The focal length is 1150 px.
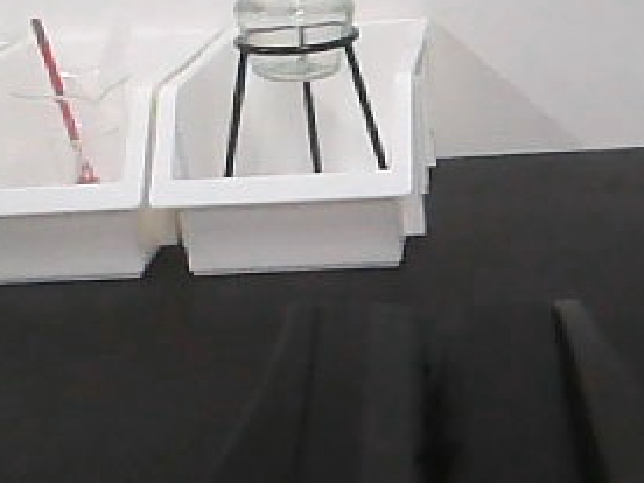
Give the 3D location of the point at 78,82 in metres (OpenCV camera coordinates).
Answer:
(-0.182, -0.120, 0.878)

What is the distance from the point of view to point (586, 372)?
10.1 cm

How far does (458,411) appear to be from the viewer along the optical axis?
0.10 m

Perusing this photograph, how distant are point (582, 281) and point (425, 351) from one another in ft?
1.89

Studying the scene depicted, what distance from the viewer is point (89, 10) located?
2.924ft

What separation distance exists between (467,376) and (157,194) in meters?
0.60

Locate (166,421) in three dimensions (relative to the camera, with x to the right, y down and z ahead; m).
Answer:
(-0.072, 0.083, 0.575)

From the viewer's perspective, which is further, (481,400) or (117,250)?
(117,250)

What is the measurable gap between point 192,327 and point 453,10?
0.34 meters

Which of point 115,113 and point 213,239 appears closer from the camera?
point 213,239

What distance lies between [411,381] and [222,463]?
1.7 centimetres

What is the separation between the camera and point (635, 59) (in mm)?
848

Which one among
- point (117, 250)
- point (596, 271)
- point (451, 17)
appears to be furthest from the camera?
point (451, 17)

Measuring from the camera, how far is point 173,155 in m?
0.70

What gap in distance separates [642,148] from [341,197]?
31.9 cm

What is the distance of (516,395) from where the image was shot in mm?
100

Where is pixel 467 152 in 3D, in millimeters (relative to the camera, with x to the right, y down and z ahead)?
(114, -68, 896)

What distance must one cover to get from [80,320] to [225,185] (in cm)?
11.0

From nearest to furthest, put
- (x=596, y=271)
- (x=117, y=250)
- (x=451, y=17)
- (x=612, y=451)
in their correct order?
(x=612, y=451) < (x=596, y=271) < (x=117, y=250) < (x=451, y=17)

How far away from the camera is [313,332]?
112 millimetres

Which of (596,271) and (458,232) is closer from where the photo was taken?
(596,271)

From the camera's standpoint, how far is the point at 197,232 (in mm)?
707

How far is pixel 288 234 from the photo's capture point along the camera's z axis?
0.70 meters
